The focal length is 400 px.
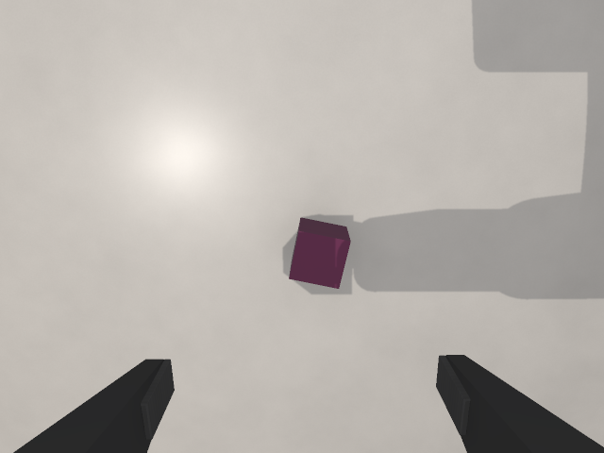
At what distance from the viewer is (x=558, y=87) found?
228mm

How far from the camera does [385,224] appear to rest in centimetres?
25.4

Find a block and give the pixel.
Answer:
(320, 253)

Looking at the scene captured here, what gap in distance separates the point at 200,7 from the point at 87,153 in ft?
0.36

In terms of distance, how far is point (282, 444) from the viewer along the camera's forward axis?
30.4cm

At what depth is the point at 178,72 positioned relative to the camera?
0.23 metres

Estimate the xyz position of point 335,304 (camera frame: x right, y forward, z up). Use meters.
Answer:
(0.023, 0.270, -0.053)

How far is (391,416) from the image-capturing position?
29.4cm

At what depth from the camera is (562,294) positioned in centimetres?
26.4

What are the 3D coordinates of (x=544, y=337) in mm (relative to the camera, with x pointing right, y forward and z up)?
(165, 273, -76)

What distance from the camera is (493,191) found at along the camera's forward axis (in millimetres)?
246

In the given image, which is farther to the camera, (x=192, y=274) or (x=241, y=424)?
(x=241, y=424)

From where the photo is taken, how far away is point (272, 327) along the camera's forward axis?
0.907 feet

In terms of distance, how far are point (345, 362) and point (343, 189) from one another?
12.5cm

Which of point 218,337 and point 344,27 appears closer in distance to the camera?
point 344,27

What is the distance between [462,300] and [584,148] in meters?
0.12

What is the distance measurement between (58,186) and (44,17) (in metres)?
0.10

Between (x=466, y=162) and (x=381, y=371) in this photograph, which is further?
(x=381, y=371)
